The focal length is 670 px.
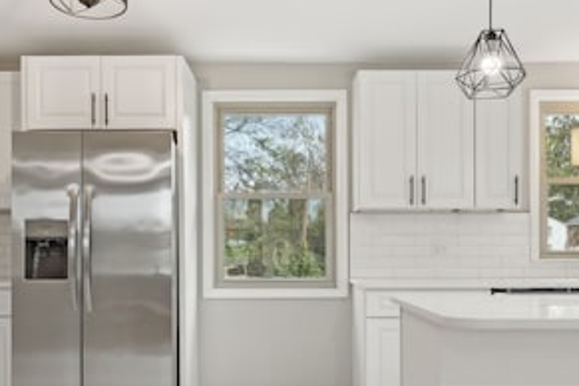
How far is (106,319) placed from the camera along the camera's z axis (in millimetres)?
3758

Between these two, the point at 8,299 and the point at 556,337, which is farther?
the point at 8,299

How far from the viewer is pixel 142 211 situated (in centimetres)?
382

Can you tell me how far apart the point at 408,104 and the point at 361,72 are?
0.37 metres

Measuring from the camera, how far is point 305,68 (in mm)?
4780

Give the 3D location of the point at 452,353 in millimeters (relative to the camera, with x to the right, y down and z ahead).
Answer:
(518, 513, 2108)

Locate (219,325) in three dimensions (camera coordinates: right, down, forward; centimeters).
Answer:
(-49, 93, 459)

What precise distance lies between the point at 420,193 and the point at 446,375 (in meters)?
2.41

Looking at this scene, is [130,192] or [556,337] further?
[130,192]

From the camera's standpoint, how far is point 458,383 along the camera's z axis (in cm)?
210

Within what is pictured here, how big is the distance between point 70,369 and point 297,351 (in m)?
1.57

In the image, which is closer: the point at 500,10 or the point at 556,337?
the point at 556,337

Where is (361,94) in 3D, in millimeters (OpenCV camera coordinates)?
(463, -629, 4474)

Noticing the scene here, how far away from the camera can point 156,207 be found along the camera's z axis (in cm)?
383

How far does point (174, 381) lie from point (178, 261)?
0.71 meters

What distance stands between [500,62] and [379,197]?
6.35 ft

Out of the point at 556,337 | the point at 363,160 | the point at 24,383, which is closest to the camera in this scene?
the point at 556,337

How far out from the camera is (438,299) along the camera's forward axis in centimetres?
263

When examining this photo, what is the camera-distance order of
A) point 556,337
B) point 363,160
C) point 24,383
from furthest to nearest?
1. point 363,160
2. point 24,383
3. point 556,337

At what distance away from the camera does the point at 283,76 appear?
4.77 m

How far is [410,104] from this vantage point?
4.45 metres

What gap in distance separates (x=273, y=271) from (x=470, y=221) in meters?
1.41

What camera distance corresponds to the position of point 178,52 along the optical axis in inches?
177
